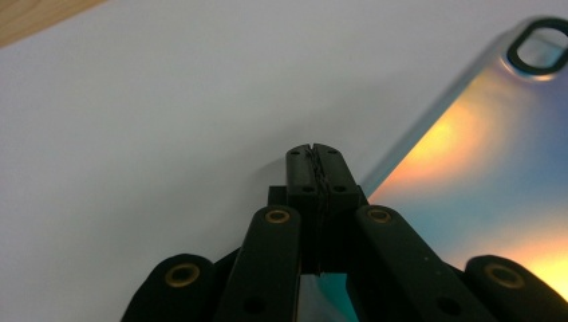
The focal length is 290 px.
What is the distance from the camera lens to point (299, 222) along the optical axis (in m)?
0.068

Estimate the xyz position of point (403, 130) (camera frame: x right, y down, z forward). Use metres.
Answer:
(0.048, -0.012, 0.116)

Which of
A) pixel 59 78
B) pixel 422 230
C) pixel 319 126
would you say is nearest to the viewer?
pixel 422 230

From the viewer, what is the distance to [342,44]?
0.136m

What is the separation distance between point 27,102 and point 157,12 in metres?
0.081

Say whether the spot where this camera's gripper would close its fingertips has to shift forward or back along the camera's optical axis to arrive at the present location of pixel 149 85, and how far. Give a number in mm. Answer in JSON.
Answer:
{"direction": "forward", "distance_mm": 27}

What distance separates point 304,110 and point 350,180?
0.052 metres

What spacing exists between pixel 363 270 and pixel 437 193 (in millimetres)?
54

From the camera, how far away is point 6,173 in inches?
5.14

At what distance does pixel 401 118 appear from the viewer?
0.118 meters

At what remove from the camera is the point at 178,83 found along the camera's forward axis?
0.139 metres

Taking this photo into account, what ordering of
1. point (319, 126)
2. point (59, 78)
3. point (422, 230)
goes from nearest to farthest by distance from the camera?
point (422, 230), point (319, 126), point (59, 78)

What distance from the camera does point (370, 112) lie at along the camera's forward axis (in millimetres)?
121

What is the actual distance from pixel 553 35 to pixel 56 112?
0.229 metres

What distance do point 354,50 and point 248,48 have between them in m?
0.050

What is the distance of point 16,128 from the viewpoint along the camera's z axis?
0.459ft

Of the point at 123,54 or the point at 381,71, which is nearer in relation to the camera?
the point at 381,71

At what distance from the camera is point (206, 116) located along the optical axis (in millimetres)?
129

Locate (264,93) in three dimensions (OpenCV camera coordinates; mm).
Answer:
(-9, -31, 130)

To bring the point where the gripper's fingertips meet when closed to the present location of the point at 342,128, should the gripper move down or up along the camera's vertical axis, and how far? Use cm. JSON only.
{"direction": "up", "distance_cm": 2.1}

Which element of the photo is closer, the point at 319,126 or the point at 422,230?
the point at 422,230

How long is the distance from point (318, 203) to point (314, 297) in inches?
1.14

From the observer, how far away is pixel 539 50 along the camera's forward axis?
0.122 meters

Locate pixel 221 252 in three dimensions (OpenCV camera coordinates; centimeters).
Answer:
(-2.3, 3.3, 10.5)

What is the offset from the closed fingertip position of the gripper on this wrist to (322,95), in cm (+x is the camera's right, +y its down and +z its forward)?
(0.7, -3.6, 1.3)

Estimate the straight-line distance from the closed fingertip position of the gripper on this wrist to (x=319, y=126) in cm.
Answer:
2.4
